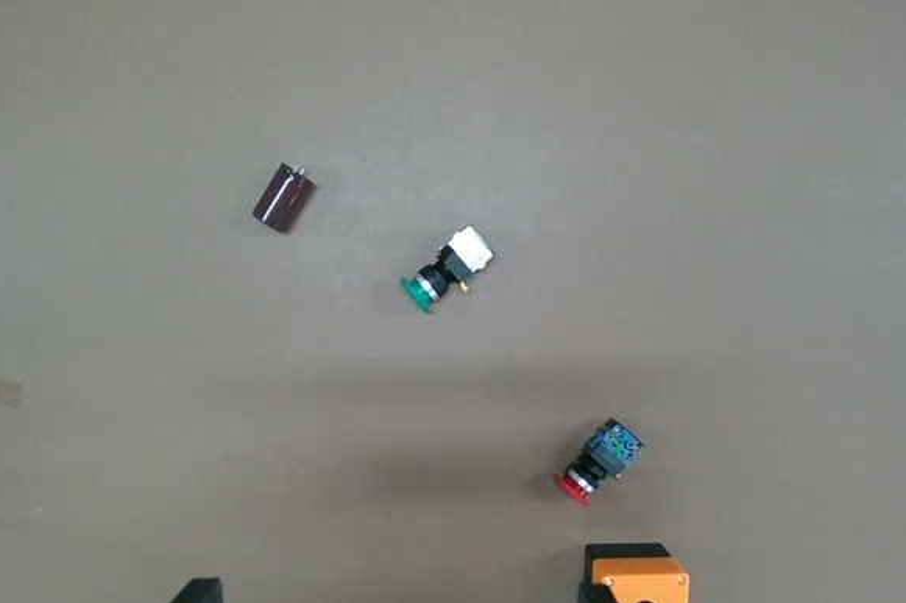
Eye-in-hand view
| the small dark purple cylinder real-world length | 2 in |
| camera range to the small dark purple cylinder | 20 in |
